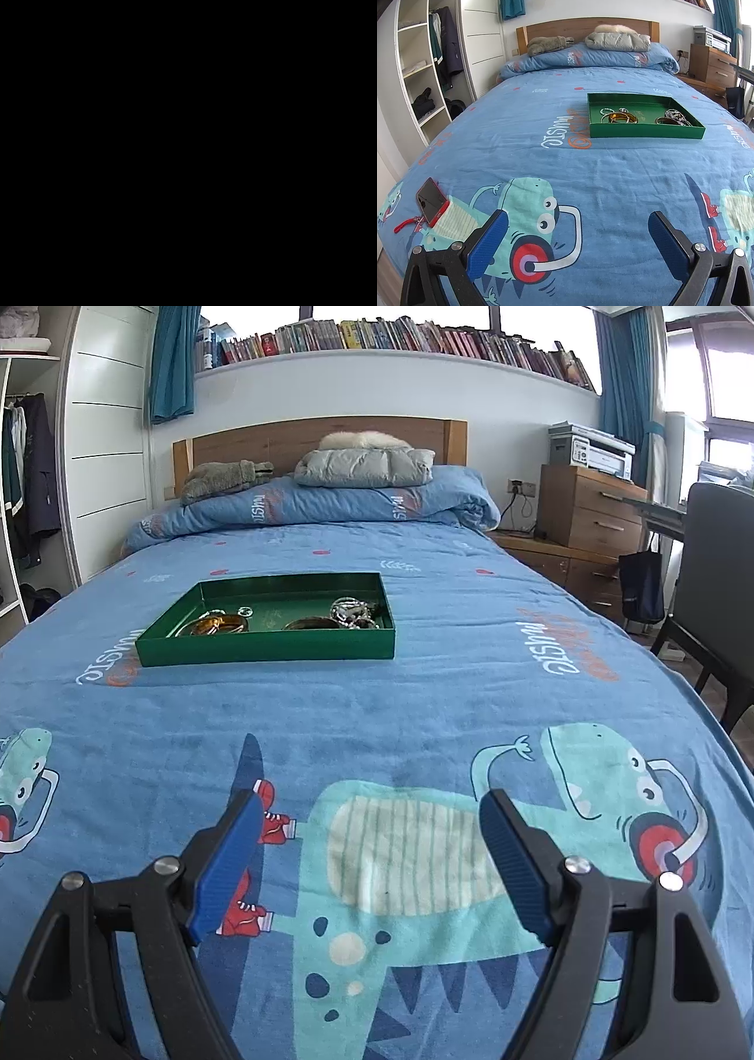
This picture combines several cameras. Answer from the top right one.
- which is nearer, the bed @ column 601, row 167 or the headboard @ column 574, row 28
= bed
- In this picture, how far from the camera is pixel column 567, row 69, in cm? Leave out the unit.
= 119.3
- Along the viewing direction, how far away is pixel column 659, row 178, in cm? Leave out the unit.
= 24.3
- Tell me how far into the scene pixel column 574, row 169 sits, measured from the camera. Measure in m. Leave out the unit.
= 0.292
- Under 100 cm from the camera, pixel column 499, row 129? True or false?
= True.
